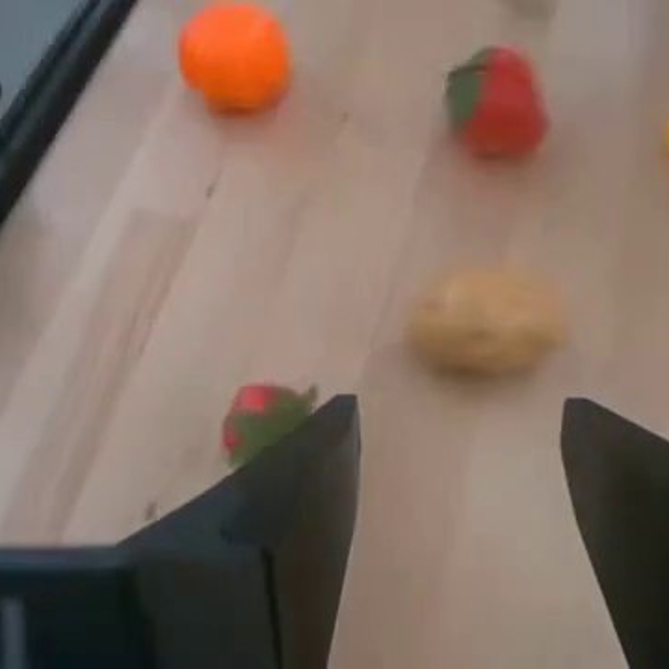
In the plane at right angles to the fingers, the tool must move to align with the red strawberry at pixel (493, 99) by 1.0 inches to the right and 2.3 inches up.
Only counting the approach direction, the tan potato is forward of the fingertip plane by 4.3 inches.
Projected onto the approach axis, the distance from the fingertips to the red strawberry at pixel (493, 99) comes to 7.2 inches.
